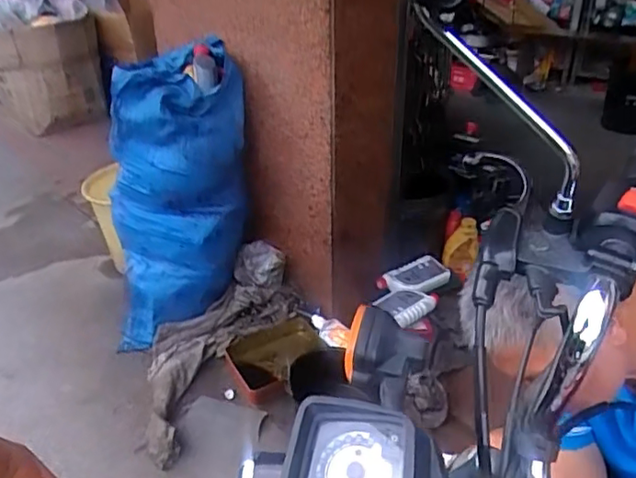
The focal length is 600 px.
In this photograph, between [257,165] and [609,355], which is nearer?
[609,355]

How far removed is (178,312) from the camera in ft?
6.096

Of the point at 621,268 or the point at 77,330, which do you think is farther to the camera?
the point at 77,330

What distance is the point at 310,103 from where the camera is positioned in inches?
60.16

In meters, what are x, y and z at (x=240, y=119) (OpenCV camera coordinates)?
(-0.214, -0.330, 1.640)

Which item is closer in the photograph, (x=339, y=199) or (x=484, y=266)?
(x=484, y=266)

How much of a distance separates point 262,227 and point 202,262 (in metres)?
0.238

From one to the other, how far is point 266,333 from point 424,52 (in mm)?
1109

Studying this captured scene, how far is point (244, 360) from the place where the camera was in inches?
69.27

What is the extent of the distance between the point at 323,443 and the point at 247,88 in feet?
4.597

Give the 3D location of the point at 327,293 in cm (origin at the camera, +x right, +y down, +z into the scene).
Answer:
(3.0, 16.9, 184.1)

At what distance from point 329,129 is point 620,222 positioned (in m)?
1.191

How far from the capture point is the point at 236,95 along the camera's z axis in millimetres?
1665

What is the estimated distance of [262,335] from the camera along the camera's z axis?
5.961ft

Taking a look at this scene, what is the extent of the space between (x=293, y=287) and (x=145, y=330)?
1.531ft

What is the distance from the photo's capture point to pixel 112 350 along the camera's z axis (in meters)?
1.799

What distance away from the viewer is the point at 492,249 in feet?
1.464

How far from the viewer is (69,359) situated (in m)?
1.817

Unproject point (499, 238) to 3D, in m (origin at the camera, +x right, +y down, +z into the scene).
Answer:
(0.136, 0.000, 0.448)

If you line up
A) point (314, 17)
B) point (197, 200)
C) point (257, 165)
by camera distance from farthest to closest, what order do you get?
point (257, 165), point (197, 200), point (314, 17)

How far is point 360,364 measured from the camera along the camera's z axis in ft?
1.872

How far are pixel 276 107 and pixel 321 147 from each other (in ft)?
0.570

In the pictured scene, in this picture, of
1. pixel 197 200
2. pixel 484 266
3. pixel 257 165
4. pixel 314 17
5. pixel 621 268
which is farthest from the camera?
pixel 257 165
